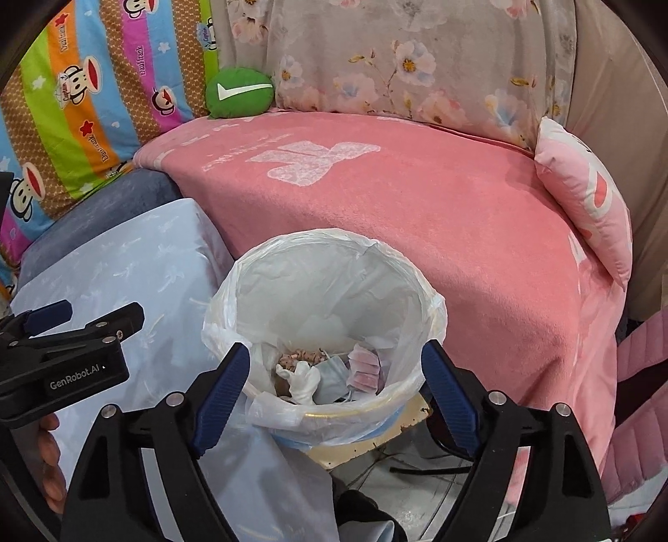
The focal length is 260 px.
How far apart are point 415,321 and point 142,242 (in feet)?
1.589

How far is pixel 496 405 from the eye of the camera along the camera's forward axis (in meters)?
0.064

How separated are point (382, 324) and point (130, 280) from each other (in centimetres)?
41.1

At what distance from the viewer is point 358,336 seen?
45.0 cm

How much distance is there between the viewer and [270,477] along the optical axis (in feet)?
0.526

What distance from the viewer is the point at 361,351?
0.408 metres

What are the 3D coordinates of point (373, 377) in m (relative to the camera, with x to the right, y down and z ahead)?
(0.059, 0.150, 0.376)

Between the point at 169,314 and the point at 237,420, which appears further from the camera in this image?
the point at 169,314

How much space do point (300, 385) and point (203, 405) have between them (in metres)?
0.288

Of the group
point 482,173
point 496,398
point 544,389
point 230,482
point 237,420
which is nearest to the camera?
point 496,398

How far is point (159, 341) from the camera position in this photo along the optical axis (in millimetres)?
245

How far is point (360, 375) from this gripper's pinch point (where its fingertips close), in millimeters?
271

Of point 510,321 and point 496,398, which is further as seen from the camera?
point 510,321

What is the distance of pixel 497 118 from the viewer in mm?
577

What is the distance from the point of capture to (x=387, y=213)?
1.138 ft

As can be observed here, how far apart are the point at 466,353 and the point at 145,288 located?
46.9 centimetres

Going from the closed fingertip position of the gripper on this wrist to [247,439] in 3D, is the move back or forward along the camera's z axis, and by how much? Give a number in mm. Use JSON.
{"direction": "forward", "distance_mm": 53}

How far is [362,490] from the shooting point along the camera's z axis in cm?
65.8

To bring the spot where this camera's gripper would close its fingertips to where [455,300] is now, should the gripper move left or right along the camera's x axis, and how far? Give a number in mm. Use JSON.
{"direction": "right", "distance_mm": 146}

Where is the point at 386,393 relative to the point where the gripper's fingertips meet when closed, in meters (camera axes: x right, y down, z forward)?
(0.041, 0.056, 0.067)

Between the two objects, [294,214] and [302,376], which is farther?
[294,214]

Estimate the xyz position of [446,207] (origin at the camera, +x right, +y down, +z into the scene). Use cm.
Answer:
(16.9, -11.2, 36.0)

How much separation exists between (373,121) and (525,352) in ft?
2.660

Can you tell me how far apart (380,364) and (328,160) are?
1.309 ft

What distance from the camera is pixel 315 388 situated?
0.346 metres

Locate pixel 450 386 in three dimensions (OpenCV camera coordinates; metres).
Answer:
(0.041, 0.038, 0.081)

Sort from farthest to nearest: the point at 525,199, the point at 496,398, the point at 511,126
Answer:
1. the point at 511,126
2. the point at 525,199
3. the point at 496,398
